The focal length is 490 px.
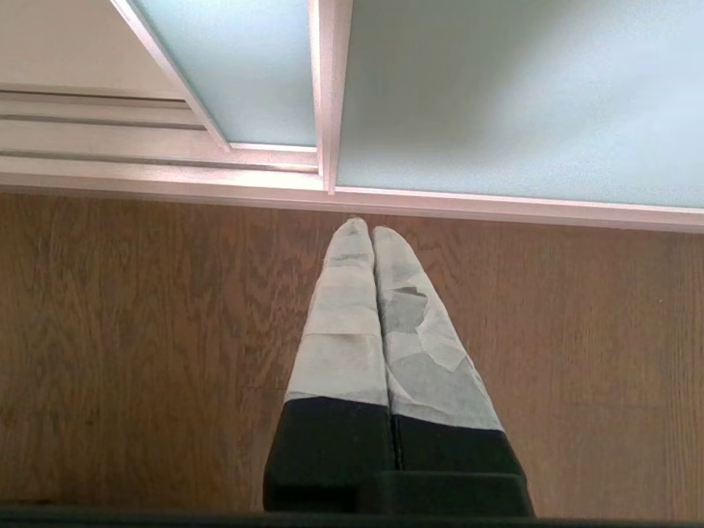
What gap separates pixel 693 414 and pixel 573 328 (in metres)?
0.184

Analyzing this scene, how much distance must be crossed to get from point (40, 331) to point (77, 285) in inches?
2.90

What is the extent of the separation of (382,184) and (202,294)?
255mm

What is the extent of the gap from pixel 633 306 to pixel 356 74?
1.722 feet

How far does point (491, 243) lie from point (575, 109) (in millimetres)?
308

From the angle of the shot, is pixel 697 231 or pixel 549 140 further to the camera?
pixel 697 231

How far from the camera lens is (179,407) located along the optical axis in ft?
1.872

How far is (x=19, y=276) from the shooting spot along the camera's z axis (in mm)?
564

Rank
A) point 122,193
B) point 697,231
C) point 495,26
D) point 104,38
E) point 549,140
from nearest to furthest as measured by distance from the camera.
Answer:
point 495,26 < point 549,140 < point 104,38 < point 122,193 < point 697,231

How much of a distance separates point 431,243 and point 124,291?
1.271ft

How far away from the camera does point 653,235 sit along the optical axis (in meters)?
0.642

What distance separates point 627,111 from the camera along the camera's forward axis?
326mm

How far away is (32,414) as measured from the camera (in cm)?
55.7

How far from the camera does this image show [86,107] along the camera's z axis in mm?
508

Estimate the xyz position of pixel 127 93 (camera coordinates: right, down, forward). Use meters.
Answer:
(-0.248, -0.188, 0.510)

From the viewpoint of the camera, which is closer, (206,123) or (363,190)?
(206,123)

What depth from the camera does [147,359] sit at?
571 mm

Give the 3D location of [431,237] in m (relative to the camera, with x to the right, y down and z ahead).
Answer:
(0.098, -0.034, 0.616)

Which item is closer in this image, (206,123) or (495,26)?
(495,26)

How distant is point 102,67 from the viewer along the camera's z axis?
505 millimetres

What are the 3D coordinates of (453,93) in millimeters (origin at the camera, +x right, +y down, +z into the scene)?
(63, -108, 305)

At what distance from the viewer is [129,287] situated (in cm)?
57.3

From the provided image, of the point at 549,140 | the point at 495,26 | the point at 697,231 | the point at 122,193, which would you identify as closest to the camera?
the point at 495,26
